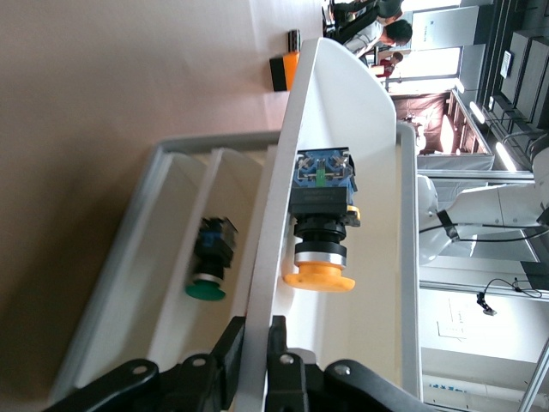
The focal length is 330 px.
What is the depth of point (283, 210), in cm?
17.3
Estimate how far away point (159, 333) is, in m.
0.286
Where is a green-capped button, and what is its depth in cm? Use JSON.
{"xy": [209, 262], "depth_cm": 32.8}
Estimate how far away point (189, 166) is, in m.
0.393
